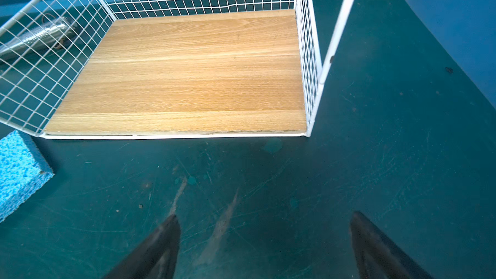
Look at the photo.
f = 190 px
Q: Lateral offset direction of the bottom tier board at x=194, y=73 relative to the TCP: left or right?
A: left
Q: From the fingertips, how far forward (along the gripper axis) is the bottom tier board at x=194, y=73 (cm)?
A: 17.3
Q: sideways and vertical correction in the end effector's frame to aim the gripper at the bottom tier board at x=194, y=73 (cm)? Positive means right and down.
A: (-8.2, -2.7)
